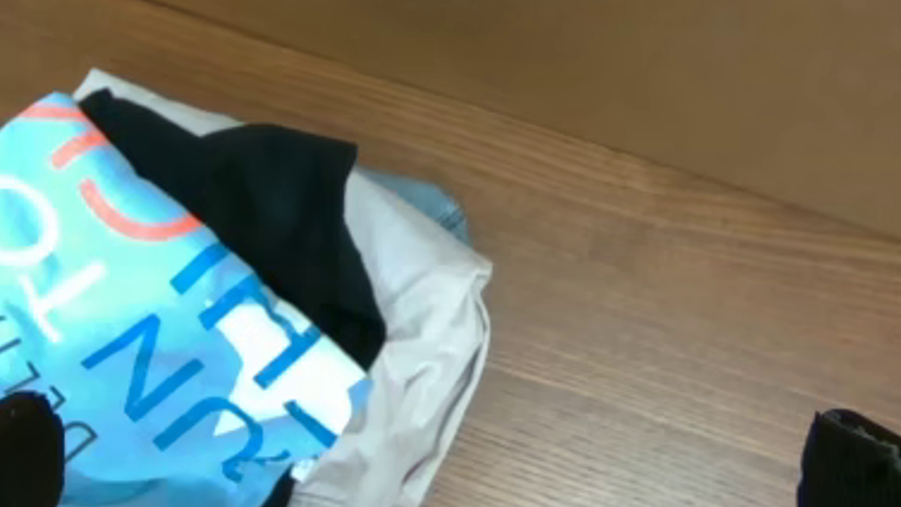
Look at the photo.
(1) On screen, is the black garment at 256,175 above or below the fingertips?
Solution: above
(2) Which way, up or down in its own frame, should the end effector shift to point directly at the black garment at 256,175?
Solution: down
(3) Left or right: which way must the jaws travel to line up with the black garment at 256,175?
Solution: left
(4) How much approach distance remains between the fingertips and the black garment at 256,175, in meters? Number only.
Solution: 0.277
